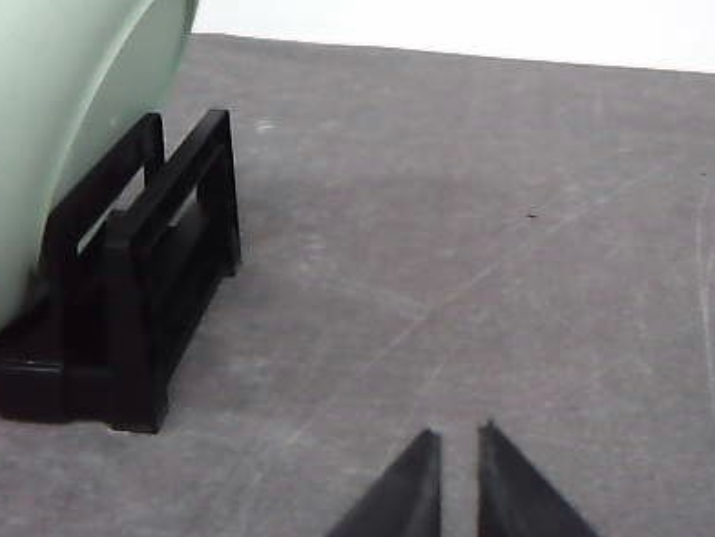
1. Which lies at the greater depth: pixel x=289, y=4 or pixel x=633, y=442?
pixel x=289, y=4
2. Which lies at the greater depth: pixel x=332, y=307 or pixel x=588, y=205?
pixel x=588, y=205
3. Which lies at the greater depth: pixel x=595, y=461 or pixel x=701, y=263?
pixel x=701, y=263
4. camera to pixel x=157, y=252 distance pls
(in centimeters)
32.1 cm
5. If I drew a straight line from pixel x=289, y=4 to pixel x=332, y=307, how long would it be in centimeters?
40.8 cm
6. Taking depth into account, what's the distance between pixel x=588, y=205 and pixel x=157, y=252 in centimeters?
25.7 cm
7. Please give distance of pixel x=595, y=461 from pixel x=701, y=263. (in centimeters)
16.7 cm
